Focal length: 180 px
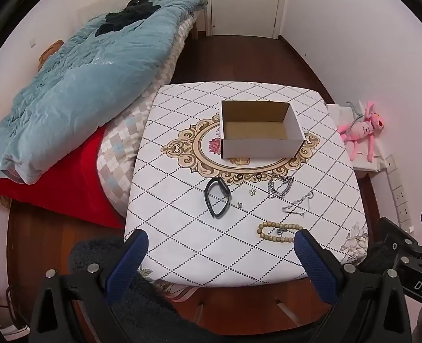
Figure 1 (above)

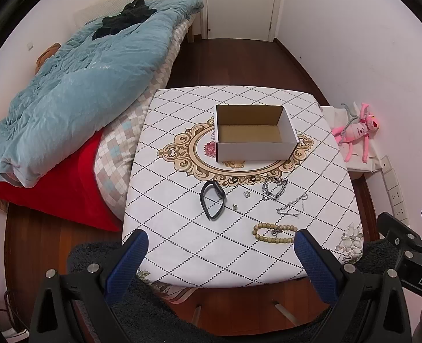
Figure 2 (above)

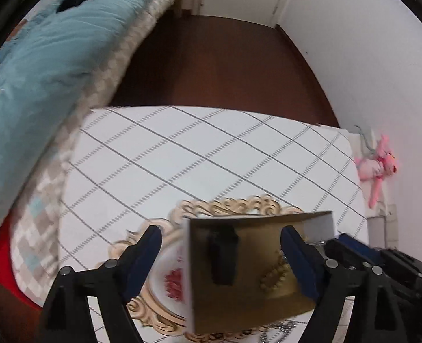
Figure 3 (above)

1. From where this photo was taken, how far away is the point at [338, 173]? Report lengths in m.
0.286
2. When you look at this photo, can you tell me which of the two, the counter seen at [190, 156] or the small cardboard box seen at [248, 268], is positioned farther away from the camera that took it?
counter
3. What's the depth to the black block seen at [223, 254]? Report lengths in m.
0.164
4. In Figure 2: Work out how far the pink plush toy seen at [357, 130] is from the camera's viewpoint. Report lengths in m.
0.681
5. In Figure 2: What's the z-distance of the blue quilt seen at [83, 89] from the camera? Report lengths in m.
0.339
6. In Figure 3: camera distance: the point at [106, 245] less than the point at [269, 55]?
Yes
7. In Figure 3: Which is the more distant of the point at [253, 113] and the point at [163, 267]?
point at [253, 113]
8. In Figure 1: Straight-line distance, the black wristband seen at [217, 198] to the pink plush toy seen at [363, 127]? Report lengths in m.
0.881
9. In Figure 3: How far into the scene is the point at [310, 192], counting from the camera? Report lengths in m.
0.261
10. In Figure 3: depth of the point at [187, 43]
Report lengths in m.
1.079
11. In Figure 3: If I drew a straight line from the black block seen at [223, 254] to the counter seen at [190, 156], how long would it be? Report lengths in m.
0.146
